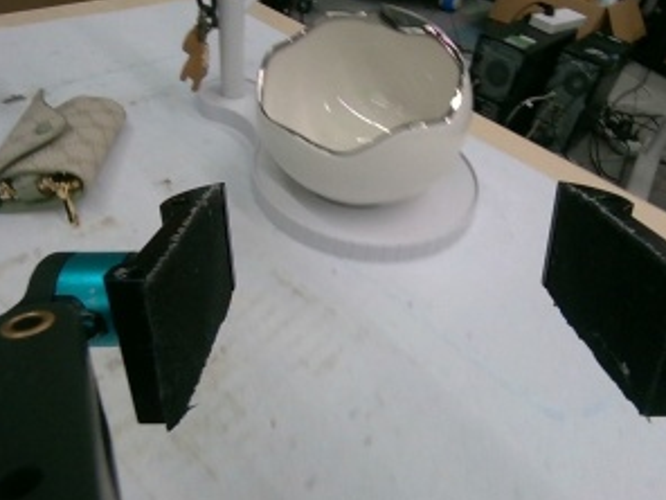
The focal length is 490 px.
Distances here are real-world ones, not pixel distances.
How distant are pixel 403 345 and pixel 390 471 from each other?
6.8 cm

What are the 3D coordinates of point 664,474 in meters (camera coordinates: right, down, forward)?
(0.159, 0.108, 0.228)

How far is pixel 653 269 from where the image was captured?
0.079 meters

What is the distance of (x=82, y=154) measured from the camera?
310mm

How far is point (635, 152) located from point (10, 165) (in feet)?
6.299

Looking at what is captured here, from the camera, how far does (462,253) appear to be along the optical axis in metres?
0.322

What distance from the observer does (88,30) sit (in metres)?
0.503

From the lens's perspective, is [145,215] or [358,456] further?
[145,215]

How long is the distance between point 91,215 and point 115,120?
88mm

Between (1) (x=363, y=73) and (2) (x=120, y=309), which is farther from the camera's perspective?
(1) (x=363, y=73)

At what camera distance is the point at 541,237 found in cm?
34.4

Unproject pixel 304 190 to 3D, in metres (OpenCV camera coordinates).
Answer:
(-0.018, -0.040, 0.326)

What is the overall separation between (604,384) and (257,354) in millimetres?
188

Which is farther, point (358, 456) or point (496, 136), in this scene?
point (496, 136)

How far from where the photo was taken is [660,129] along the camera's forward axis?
1.539 metres

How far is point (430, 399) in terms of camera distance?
244mm

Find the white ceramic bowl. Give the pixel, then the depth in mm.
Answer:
[363,102], 351 mm

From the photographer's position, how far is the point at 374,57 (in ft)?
1.086
